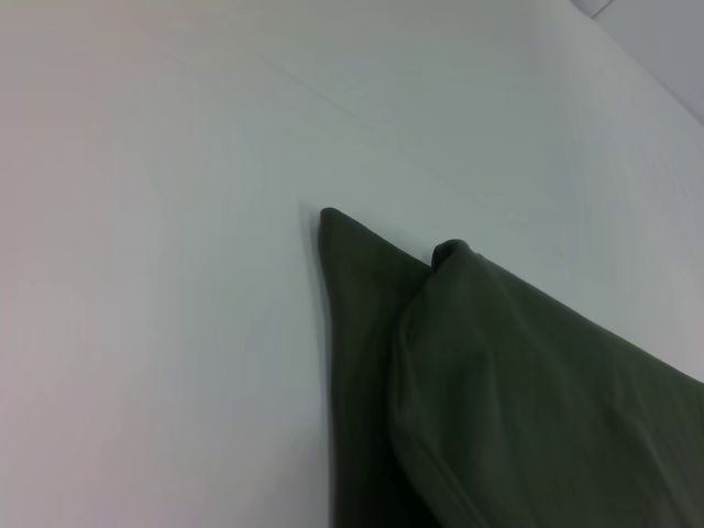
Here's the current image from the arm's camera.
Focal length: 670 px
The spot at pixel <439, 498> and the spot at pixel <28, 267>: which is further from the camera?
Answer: From the camera's viewpoint, the farther of the spot at pixel <439, 498> and the spot at pixel <28, 267> is the spot at pixel <439, 498>.
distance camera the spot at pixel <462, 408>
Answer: The spot at pixel <462, 408> appears at a camera distance of 27.3 centimetres.
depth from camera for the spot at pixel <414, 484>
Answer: In camera coordinates, the spot at pixel <414, 484> has a depth of 23.8 centimetres.
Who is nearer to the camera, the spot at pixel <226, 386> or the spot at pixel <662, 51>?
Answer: Looking at the spot at pixel <226, 386> and the spot at pixel <662, 51>, what sits nearer the lens is the spot at pixel <226, 386>.
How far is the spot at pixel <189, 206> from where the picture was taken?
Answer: Along the camera's viewing axis, the spot at pixel <189, 206> is 24.5 centimetres out.
